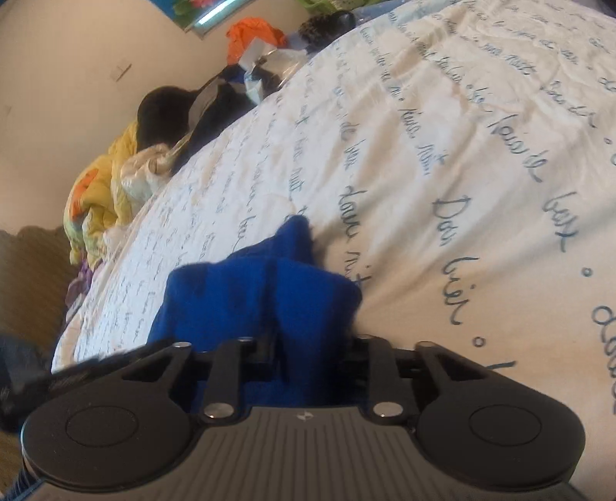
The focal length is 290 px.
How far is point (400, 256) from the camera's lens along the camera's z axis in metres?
0.163

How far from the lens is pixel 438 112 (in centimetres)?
20.2

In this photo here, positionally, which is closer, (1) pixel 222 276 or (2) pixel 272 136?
(1) pixel 222 276

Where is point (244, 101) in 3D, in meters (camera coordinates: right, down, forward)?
(-0.160, -0.411, 0.666)

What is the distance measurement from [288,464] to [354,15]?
922 millimetres

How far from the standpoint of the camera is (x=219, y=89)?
34.25 inches

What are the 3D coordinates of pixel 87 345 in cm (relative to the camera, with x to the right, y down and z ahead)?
(-51.7, 20.6, 51.7)

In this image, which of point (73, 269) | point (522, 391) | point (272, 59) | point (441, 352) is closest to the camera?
point (522, 391)

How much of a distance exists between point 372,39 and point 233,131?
1.107 ft

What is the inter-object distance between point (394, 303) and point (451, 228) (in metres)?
0.055

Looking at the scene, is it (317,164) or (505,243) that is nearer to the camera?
(505,243)

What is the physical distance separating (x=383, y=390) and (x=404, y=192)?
0.151 metres

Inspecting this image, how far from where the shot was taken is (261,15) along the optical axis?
5.252ft

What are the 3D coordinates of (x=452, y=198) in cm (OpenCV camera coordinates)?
(9.1, -3.7, 15.7)

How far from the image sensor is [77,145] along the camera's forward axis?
5.243ft

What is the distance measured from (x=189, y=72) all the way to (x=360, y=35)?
1.853m

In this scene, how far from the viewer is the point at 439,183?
16.8 centimetres

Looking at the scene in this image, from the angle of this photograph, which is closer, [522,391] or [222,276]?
[522,391]

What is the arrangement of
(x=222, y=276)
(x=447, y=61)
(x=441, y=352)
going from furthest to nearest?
(x=447, y=61)
(x=222, y=276)
(x=441, y=352)

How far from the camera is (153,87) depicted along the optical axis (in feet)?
5.416

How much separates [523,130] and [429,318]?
148mm

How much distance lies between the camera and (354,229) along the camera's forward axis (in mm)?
196

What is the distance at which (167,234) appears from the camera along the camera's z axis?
46.4 centimetres
